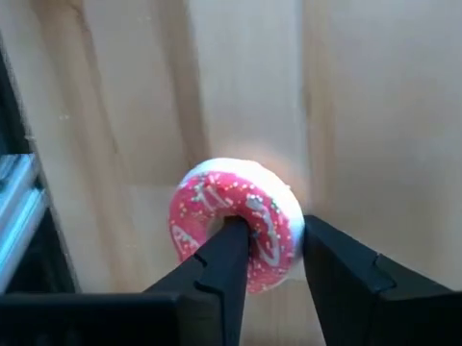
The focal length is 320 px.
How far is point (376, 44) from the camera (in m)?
0.089
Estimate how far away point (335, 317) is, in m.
0.077
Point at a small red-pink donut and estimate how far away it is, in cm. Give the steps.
Location: (228, 187)
Edge pixels: (176, 192), (300, 249)
Size in pixels = √((300 − 176)² + (249 − 192)²) = 136 px
Physical size ≈ 4.5 cm
Distance = focal length × physical size / size in pixels = 320 × 4.5 / 136 = 10.6 cm
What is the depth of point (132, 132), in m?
0.131
